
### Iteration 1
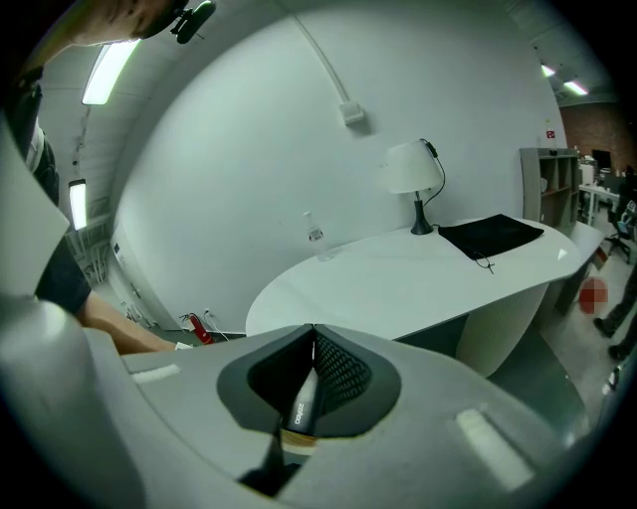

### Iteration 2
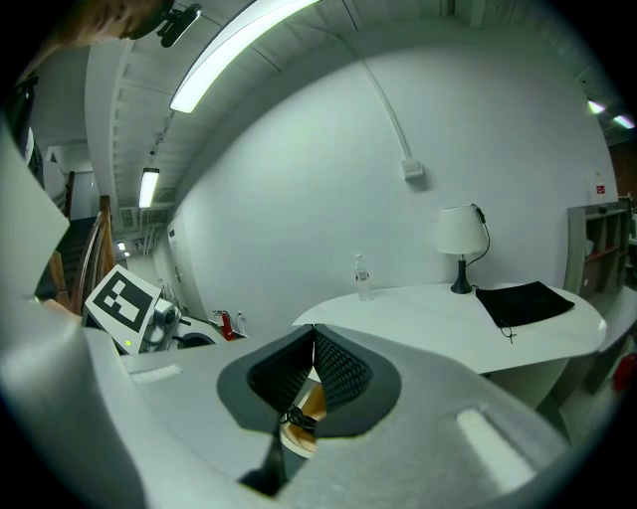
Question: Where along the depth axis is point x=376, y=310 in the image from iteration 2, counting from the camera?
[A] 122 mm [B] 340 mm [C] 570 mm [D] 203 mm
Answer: C

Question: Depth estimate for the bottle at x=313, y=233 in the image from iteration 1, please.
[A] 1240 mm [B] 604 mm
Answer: B

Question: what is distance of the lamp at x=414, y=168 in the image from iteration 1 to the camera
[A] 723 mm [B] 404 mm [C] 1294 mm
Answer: B

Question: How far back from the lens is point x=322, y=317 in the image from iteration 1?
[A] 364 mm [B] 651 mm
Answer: A

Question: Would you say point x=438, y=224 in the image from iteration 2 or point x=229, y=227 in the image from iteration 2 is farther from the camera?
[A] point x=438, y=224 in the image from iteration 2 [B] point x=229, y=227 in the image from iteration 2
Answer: B

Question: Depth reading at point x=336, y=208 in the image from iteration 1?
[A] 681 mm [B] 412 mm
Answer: A

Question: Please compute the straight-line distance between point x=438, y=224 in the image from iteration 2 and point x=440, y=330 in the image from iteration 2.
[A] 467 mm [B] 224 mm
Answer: A

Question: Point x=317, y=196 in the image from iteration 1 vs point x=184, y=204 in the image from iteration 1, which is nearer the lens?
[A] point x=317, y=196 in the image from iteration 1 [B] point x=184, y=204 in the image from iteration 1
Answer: A

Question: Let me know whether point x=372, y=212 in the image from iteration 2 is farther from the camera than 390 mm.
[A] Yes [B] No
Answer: A

